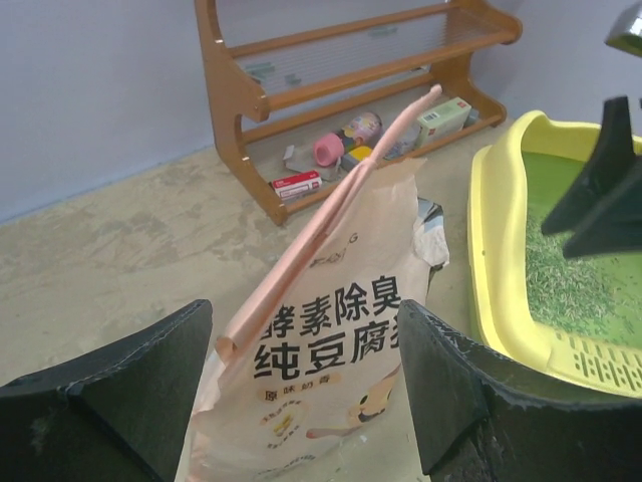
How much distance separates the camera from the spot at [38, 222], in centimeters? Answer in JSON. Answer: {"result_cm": 49.8}
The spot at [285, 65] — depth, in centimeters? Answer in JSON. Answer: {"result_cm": 49.8}
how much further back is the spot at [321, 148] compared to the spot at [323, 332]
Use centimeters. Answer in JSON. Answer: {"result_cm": 35.0}
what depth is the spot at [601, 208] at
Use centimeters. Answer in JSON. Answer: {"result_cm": 27.1}
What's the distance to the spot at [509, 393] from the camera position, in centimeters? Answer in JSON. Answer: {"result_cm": 6.8}
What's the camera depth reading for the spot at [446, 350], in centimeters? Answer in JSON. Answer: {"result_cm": 9.9}
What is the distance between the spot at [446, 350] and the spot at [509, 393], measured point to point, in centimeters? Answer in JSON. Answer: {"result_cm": 3.2}
